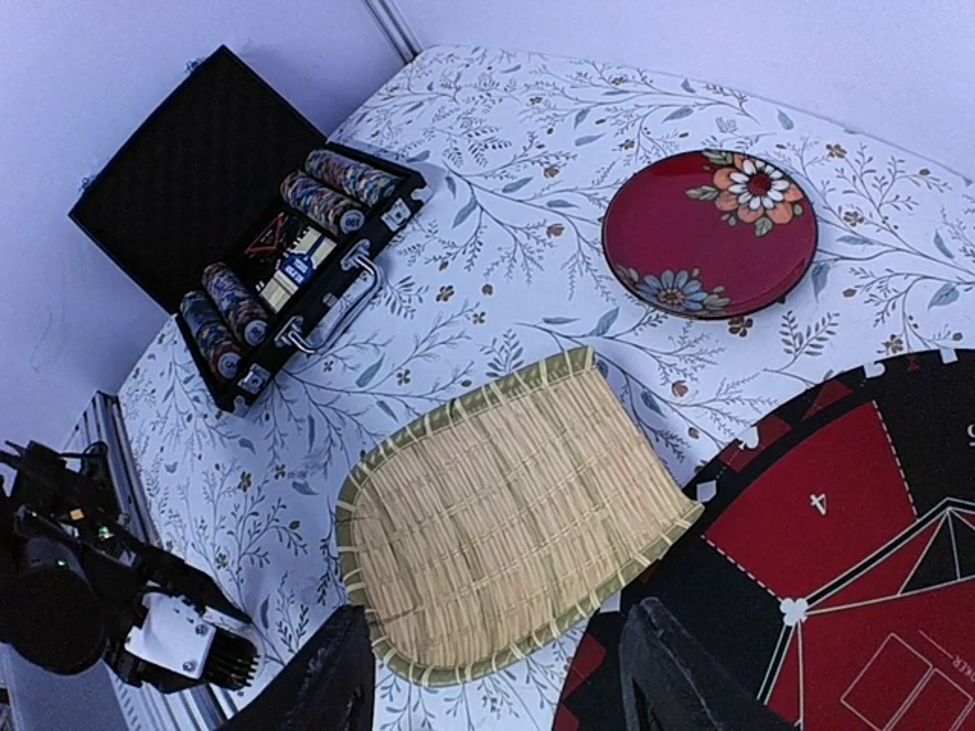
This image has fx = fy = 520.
The TCP reaches the round red lacquer dish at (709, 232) after a tool-frame translation of six inches right, one inch up and eleven inches forward.
Measured along the approach axis, the fingertips are short of the woven bamboo tray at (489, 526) by seven inches.
